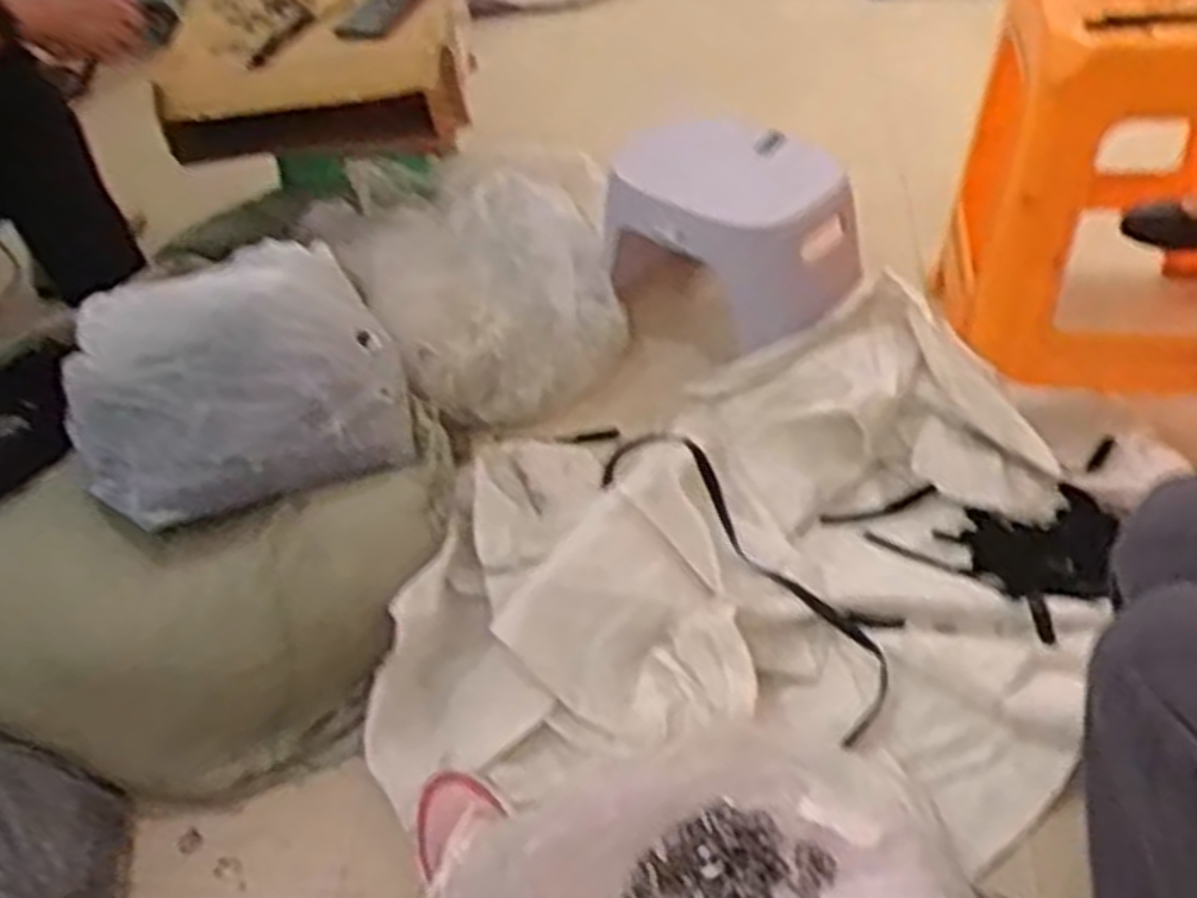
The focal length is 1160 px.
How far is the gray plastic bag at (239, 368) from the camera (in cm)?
117.7
